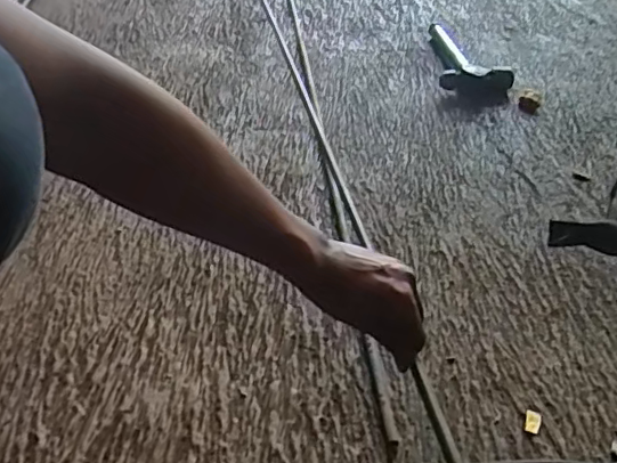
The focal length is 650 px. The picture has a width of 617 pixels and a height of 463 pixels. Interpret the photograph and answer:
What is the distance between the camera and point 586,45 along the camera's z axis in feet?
4.518

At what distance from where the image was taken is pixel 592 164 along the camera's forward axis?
3.340ft

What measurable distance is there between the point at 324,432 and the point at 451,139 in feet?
1.946

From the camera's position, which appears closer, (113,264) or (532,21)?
(113,264)

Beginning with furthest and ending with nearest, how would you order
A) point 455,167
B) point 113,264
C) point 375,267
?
point 455,167 > point 113,264 > point 375,267

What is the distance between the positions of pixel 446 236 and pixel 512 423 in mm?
296

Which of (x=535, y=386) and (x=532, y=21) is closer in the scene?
(x=535, y=386)

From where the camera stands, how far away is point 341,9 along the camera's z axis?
4.796 feet

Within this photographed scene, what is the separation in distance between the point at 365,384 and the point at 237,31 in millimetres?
918

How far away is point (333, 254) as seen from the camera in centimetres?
54.4

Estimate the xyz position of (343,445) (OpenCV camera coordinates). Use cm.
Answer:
(3.5, 21.1, 64.0)

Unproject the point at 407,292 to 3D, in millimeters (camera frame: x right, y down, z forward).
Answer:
(84, 52, 543)

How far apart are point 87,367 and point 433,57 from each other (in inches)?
35.31

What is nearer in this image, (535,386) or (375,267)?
(375,267)

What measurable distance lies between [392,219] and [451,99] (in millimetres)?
385

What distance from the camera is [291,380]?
0.700 meters

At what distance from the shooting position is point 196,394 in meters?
0.685

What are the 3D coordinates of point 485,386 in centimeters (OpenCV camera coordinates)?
(19.3, 16.9, 69.6)

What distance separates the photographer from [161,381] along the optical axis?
2.270 ft

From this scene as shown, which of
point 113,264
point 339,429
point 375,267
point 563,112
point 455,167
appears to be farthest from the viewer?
point 563,112

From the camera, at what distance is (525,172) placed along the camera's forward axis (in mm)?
1007

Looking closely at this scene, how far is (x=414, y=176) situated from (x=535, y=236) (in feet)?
0.693

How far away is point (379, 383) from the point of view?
2.282 ft
